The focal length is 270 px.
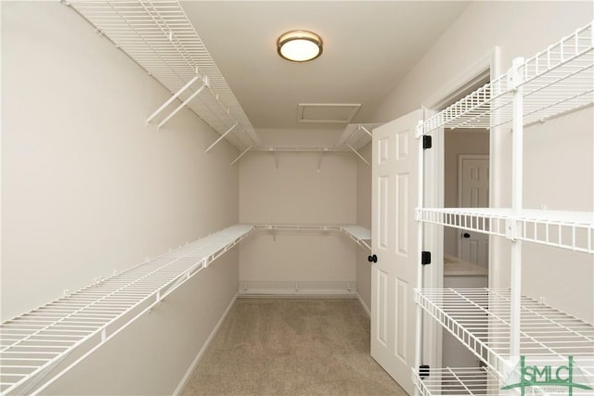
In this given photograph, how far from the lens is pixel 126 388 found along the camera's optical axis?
136cm

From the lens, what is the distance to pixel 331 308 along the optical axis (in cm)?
350

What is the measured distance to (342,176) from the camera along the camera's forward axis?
3984mm

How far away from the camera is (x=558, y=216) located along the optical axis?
700 mm

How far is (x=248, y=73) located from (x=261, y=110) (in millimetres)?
912

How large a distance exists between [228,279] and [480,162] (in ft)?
11.4

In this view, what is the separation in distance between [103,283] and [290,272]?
2966 mm

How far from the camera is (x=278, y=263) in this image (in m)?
3.98

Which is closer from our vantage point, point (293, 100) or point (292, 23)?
point (292, 23)

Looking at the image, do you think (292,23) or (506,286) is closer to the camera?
(506,286)

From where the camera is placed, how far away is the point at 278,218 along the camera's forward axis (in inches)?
157

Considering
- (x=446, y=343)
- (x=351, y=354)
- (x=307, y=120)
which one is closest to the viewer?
(x=446, y=343)

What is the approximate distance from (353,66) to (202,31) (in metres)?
1.10

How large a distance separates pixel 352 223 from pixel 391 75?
219 centimetres

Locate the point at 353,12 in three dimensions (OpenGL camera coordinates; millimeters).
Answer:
(311, 1029, -1523)

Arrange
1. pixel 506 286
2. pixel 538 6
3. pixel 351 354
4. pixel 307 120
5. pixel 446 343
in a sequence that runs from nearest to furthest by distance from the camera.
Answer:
1. pixel 538 6
2. pixel 506 286
3. pixel 446 343
4. pixel 351 354
5. pixel 307 120

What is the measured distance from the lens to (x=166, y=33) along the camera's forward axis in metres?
1.06

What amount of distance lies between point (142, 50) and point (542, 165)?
1.80 meters

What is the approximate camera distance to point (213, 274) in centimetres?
276

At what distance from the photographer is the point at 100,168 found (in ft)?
3.95

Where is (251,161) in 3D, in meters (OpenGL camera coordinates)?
(-0.65, 0.52, -3.98)

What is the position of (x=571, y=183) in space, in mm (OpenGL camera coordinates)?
(973, 53, -975)

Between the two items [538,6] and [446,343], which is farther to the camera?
[446,343]
